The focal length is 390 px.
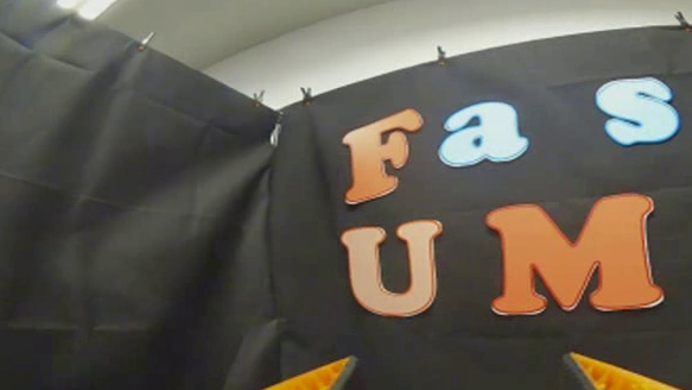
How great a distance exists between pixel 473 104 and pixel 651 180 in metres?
0.48

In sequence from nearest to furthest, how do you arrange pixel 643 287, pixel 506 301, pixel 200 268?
pixel 643 287 → pixel 506 301 → pixel 200 268

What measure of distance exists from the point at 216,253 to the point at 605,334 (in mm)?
972

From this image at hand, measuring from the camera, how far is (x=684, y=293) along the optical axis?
1.704 feet

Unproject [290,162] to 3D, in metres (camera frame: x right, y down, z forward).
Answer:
(-0.178, -0.116, 1.208)

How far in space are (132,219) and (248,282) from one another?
42.3 centimetres

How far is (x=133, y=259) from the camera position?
30.52 inches

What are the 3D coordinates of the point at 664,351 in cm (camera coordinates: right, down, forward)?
(60.6, 35.6, 51.4)

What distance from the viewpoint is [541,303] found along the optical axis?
69.8 cm

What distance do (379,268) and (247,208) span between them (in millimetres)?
455

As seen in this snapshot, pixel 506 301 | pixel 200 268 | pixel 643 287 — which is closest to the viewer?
pixel 643 287

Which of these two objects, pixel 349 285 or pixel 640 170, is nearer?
pixel 640 170

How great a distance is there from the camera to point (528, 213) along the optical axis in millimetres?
759

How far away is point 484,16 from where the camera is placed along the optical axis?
1.75m

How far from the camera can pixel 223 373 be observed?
957mm

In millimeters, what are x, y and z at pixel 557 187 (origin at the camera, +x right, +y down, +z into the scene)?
(443, -25, 737)

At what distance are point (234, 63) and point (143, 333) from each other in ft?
7.71

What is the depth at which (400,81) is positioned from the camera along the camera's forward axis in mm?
1067

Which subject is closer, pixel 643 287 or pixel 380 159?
pixel 643 287

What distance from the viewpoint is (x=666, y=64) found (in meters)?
0.65

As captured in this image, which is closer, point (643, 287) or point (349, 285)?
point (643, 287)

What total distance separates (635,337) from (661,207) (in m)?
0.32

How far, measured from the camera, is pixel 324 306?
3.395 ft
